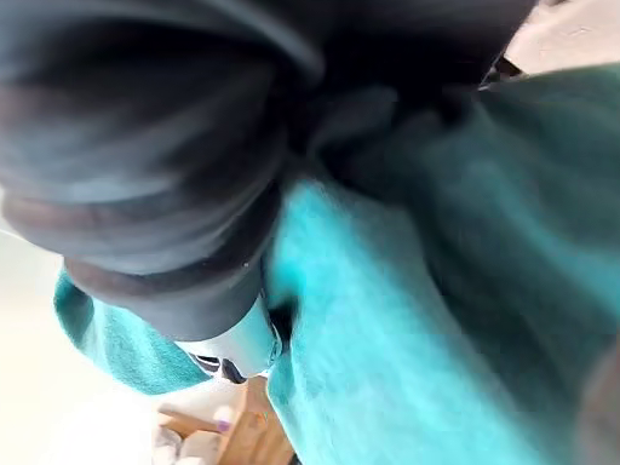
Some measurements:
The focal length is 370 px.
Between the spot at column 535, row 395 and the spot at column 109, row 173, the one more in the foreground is the spot at column 109, row 173.
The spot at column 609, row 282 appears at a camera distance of 83mm.
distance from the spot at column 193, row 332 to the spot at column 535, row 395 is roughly 78mm
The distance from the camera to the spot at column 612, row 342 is 84mm.
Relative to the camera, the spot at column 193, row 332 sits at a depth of 77mm.
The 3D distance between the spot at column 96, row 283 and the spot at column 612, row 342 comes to 112mm.
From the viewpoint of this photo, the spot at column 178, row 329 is 76mm away.
